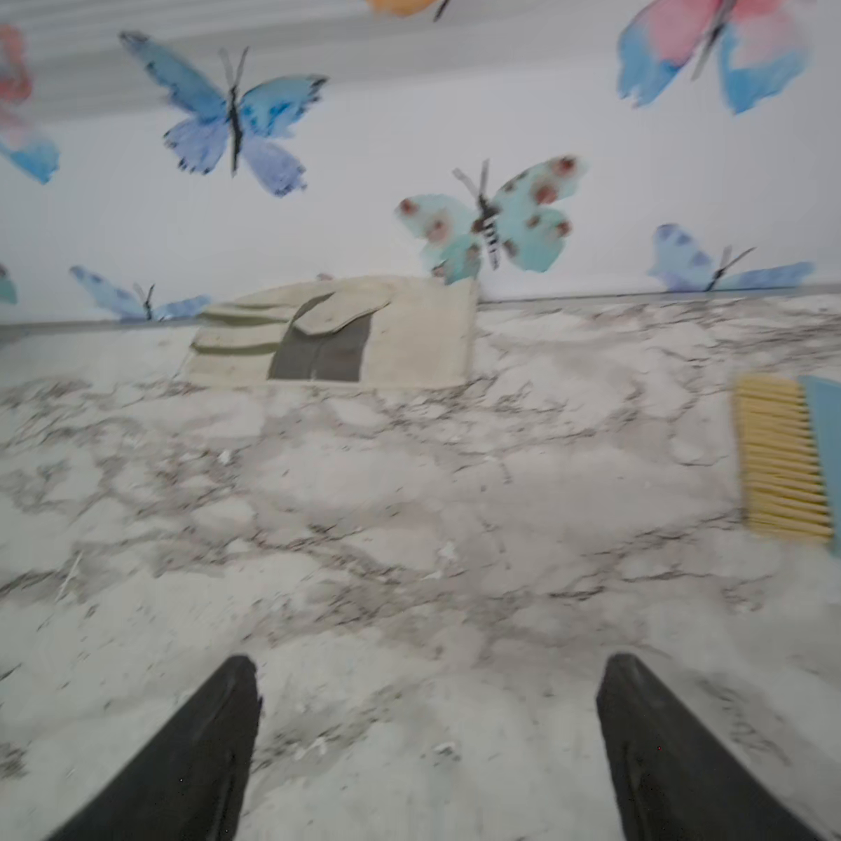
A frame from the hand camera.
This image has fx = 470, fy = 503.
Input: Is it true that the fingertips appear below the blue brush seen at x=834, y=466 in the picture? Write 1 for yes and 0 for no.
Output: 1
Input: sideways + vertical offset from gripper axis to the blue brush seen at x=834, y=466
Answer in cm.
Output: right 24.2cm and down 5.8cm
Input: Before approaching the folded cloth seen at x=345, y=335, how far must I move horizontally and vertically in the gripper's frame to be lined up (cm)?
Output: left 6.6cm and down 3.6cm
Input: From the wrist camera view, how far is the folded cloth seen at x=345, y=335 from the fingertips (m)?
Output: 0.347m
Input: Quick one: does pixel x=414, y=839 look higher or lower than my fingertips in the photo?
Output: lower
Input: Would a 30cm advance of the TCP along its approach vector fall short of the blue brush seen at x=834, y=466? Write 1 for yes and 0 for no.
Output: 0
